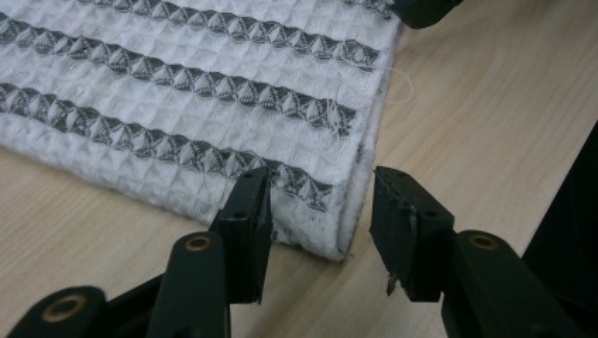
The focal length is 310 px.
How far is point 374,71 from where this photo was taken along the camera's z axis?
5.41 inches

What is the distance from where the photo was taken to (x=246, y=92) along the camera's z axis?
0.437 feet

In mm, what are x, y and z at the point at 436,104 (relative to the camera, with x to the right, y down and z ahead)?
(60, -28, 134)

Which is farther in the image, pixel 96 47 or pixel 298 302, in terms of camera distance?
pixel 96 47

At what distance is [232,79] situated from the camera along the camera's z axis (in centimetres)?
13.6

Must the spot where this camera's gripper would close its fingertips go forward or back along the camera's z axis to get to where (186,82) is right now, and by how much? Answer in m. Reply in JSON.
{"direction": "forward", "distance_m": 0.022}

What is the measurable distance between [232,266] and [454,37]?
5.86 inches

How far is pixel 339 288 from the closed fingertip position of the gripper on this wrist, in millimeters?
35

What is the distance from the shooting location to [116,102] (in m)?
0.13

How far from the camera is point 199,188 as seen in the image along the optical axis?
0.383ft

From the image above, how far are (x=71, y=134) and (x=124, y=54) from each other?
4.4 cm

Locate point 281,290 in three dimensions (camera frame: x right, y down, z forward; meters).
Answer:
(-0.006, 0.042, 0.106)

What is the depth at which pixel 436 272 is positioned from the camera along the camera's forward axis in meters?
0.07

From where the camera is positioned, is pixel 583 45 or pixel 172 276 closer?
pixel 172 276

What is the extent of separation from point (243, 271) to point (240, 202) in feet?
0.05

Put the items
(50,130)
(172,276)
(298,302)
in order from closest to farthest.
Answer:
(172,276), (298,302), (50,130)

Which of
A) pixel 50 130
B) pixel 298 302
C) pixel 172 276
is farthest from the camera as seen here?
pixel 50 130

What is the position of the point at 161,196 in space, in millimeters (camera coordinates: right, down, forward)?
(-52, 10, 115)

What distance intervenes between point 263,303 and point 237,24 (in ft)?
0.41

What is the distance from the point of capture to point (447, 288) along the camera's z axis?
2.69 inches

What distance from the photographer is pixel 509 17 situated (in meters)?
0.15

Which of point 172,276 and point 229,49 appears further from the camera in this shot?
point 229,49

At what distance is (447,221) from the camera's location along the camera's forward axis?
0.07m

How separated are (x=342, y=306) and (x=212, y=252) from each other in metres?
0.06

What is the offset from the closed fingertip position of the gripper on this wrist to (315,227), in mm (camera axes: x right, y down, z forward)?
(-4, 13, -4)

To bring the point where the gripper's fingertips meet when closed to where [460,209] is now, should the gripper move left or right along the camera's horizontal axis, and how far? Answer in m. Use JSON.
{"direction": "right", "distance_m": 0.052}

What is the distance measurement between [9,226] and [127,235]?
46 millimetres
